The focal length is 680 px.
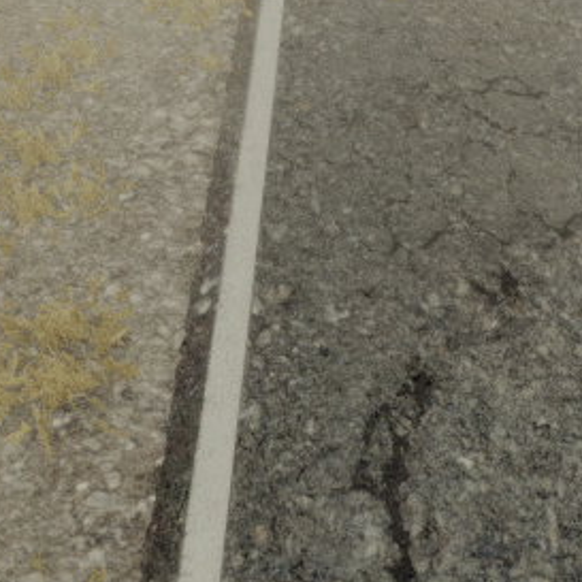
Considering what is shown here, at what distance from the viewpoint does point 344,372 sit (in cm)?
326

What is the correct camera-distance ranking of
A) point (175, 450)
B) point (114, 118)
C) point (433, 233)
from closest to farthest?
point (175, 450)
point (433, 233)
point (114, 118)

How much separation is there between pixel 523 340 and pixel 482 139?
61.2 inches

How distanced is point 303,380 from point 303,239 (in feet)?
2.98

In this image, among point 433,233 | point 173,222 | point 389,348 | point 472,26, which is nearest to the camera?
point 389,348

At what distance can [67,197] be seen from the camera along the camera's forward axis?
166 inches

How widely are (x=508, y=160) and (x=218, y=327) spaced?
82.5 inches

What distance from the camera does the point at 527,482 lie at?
9.35ft

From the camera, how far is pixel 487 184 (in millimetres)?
4038

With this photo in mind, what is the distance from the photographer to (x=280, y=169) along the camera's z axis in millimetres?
4183

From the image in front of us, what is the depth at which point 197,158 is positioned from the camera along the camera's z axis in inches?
174

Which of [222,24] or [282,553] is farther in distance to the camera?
[222,24]

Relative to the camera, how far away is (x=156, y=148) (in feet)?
14.7

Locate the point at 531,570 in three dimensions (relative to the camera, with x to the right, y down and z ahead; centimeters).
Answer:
(99, 114, 262)

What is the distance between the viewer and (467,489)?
112 inches

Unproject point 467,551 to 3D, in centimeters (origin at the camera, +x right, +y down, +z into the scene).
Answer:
(74, 108, 268)

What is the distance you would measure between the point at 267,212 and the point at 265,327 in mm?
806

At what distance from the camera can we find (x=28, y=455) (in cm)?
322

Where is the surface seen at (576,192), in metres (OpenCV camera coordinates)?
(1.74, -0.59, 3.97)

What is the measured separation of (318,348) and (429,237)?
97 cm

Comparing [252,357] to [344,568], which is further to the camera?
[252,357]

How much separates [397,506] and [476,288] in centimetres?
129

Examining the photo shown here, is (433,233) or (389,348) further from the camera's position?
(433,233)
